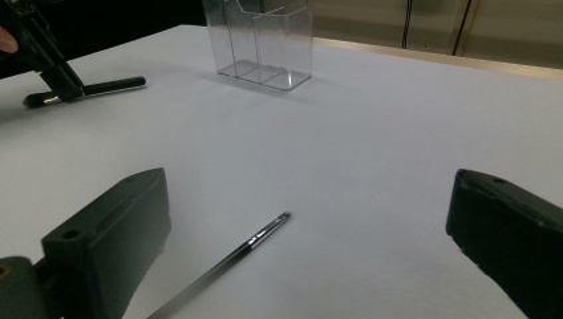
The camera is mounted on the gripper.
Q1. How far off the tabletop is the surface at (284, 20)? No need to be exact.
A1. It's 79 mm up.

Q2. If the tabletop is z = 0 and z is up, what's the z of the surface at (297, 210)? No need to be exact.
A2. Its height is 0 mm.

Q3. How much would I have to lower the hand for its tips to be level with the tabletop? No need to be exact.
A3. I'd estimate 77 mm.

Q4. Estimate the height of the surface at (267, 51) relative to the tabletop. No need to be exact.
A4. Its height is 45 mm.

